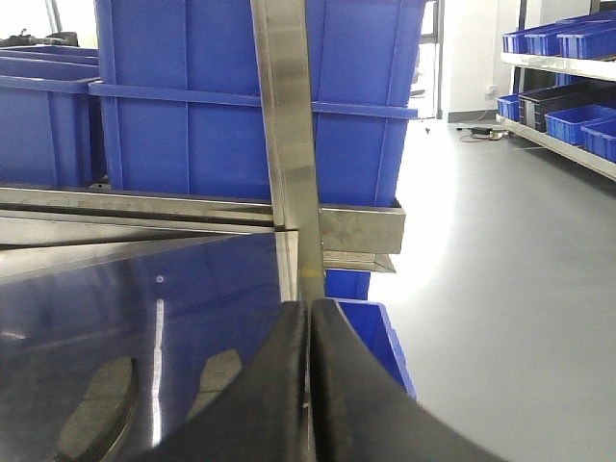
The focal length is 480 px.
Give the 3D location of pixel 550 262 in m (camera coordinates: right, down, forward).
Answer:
(1.162, 0.216, 2.278)

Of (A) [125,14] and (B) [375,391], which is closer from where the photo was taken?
(B) [375,391]

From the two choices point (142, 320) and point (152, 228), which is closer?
point (142, 320)

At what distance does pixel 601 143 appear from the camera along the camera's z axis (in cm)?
290.6

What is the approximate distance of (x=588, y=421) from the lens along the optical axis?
54.54 inches

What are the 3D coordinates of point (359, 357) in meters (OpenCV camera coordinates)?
(0.010, 0.026, 0.089)

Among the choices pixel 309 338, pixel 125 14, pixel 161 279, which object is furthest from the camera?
pixel 125 14

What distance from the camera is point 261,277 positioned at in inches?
20.83

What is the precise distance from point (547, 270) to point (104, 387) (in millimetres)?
2237

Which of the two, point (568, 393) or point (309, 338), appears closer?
point (309, 338)

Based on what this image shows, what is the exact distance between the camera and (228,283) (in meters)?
0.520

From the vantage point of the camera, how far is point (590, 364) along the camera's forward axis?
5.262 feet

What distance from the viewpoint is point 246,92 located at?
684 mm

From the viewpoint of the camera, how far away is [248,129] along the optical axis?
700mm

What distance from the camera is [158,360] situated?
0.403 m

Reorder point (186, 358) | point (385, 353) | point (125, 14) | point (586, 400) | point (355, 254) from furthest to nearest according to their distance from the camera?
point (586, 400)
point (385, 353)
point (355, 254)
point (125, 14)
point (186, 358)

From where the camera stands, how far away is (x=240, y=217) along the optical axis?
702 millimetres

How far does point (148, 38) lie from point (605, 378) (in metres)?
1.660

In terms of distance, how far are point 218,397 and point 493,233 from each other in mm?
2757

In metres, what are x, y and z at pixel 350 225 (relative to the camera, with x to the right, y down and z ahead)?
(0.067, 0.013, 0.713)

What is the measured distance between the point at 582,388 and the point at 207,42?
153.0cm

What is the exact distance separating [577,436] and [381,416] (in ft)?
5.217
